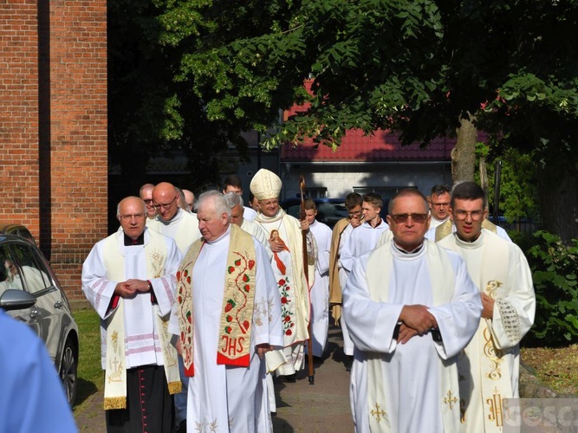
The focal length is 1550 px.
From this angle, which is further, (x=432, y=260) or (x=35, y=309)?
(x=35, y=309)

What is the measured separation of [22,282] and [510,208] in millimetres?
26689

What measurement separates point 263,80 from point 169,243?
28.4 feet

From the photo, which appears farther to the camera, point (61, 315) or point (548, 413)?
point (61, 315)

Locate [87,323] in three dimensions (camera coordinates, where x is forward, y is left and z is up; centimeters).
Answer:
(2393, 311, -165)

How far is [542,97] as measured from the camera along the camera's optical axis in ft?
53.5

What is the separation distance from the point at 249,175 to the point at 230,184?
49850 mm

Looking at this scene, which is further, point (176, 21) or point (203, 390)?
point (176, 21)

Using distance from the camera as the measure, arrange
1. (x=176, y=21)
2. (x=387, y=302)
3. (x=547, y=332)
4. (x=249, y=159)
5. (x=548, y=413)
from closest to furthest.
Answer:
(x=387, y=302)
(x=548, y=413)
(x=547, y=332)
(x=176, y=21)
(x=249, y=159)

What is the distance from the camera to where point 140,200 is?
12.0m

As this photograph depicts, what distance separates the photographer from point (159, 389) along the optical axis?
12.0 m

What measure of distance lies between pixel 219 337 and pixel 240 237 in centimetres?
76

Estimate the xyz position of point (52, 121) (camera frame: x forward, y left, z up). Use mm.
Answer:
(26619, 4058, 1628)

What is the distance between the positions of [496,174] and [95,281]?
47.4ft

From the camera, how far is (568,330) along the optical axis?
17.4 metres

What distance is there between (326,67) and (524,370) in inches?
201

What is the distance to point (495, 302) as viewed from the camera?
905cm

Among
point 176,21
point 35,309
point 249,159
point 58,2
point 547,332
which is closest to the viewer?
point 35,309

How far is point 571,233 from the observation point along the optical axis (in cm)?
1952

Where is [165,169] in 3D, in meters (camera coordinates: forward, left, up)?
(67.07, 5.36, 2.04)

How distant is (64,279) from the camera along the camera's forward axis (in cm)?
2621

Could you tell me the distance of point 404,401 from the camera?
25.7 ft

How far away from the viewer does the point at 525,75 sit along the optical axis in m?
16.9
